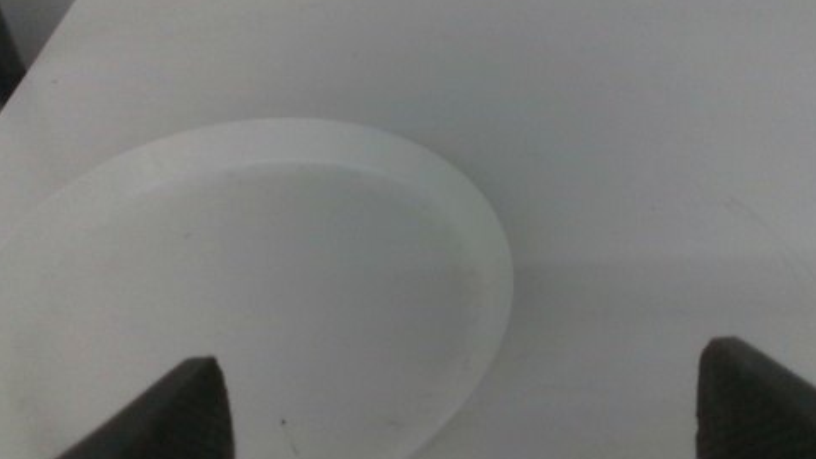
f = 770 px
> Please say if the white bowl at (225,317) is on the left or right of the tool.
Left
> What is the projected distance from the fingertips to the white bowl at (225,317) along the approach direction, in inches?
5.8 inches
